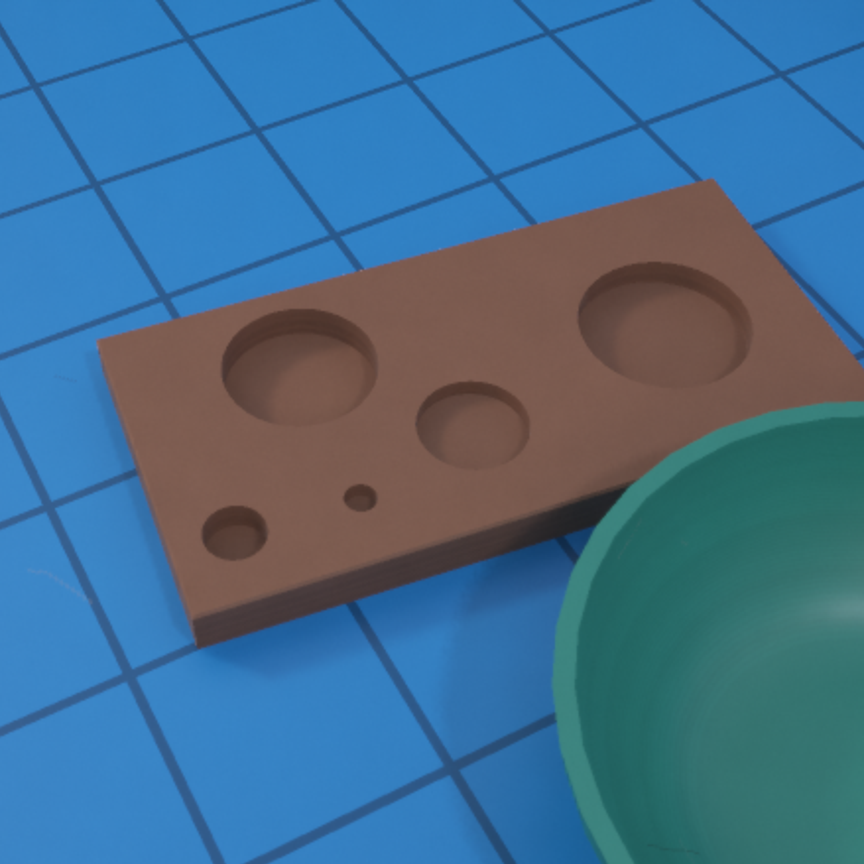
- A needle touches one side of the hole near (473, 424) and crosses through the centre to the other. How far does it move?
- 2 cm
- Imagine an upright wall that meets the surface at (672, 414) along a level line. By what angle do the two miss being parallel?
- 90 deg
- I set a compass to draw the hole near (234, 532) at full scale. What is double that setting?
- 1 cm
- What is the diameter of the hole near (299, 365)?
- 3 cm
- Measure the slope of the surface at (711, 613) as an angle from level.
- 44 deg
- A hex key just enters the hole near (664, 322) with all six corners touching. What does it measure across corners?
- 3 cm
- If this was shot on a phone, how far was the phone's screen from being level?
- 39 deg
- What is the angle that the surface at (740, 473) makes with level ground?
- 72 deg
